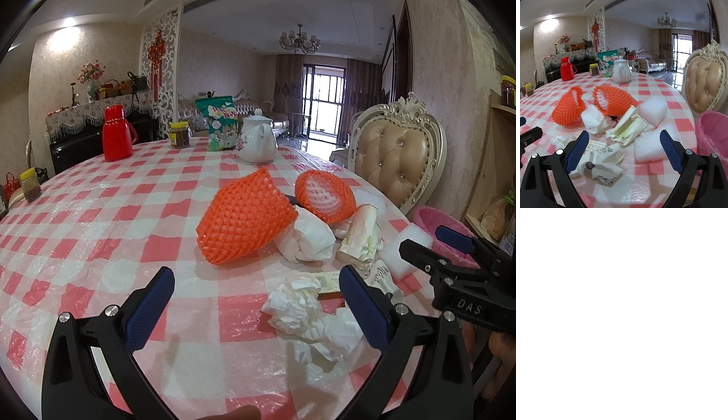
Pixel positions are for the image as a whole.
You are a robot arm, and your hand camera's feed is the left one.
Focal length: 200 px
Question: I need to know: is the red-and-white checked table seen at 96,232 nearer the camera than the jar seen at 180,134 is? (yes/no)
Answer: Yes

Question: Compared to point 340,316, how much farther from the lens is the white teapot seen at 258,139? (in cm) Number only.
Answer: 38.0

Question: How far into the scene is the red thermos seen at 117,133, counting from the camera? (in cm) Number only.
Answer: 61.1

